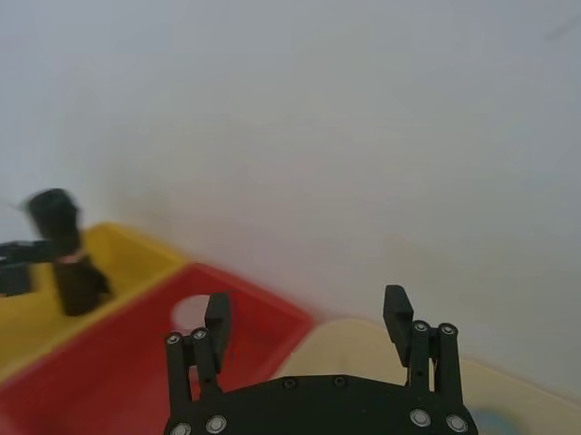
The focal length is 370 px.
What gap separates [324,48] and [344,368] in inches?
12.61

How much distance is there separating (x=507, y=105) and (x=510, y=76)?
0.063 feet

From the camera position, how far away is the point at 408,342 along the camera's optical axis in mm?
143

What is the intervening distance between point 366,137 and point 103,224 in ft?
1.344

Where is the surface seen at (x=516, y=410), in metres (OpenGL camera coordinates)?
(0.203, -0.173, -0.325)

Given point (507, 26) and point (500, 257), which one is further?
point (500, 257)

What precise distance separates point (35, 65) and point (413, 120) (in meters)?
0.519

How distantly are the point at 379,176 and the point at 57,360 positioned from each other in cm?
33.3

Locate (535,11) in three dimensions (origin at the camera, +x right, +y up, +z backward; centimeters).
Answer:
(15.3, 12.9, -22.6)

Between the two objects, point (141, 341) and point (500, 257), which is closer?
point (500, 257)

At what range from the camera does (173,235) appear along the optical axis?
0.499 metres

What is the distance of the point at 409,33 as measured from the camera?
0.871ft

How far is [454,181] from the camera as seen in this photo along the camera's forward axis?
0.960ft

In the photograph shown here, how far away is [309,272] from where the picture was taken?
40.8 centimetres

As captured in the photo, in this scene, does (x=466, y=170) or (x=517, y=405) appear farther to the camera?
(x=517, y=405)

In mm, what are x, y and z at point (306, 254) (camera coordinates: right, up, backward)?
(17, -41, -400)

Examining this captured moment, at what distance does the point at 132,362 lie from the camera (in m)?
0.401

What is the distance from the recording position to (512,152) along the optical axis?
264 mm

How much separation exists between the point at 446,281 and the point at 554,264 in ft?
0.273

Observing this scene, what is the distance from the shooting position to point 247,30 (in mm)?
328

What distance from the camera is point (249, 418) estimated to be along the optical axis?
102mm

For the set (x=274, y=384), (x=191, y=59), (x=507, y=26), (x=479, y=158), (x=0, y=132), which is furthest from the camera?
(x=0, y=132)

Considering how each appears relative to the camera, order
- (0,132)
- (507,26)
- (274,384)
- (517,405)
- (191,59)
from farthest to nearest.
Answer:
(0,132) → (191,59) → (517,405) → (507,26) → (274,384)
